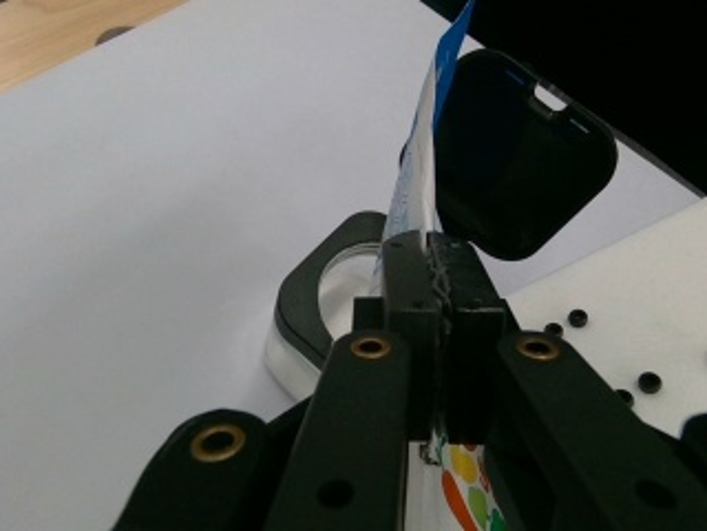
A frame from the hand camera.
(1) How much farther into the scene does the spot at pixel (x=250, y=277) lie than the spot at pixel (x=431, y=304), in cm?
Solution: About 19.9 centimeters further away.
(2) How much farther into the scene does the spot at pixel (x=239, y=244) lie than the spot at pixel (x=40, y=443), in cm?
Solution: About 6.9 centimeters further away.
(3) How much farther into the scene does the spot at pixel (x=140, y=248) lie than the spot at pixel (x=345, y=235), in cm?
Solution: About 6.2 centimeters further away.
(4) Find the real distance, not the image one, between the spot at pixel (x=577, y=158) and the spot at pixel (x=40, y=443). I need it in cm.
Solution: Best guess: 25.8 centimeters.
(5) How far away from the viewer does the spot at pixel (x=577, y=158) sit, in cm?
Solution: I'd say 17.4 centimeters.
